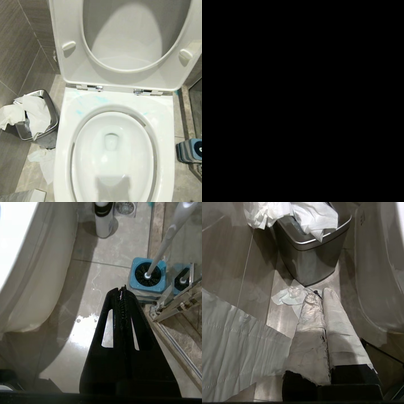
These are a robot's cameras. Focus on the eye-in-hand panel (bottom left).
Prompt: Depth-wise, which is further back, the spot at pixel 173,359 or the spot at pixel 119,258?
A. the spot at pixel 173,359
B. the spot at pixel 119,258
Response: B

Prompt: Is distance camera to the spot at pixel 18,301 smaller than 30 centimeters?
A. Yes
B. No
Response: B

Prompt: Work out how far the spot at pixel 193,267 is from the camera's viewpoint.
A. 35.0 centimeters
B. 54.6 centimeters
C. 22.4 centimeters
Response: A

Prompt: camera-to-spot at pixel 95,254 minus camera-to-spot at pixel 0,260?
A. 46.7 centimeters
B. 149.7 centimeters
C. 83.6 centimeters
Response: A

Prompt: Find the distance between the spot at pixel 118,229 and the camera.
A. 16.4 centimeters
B. 35.4 centimeters
C. 7.6 centimeters
D. 76.6 centimeters
Response: D

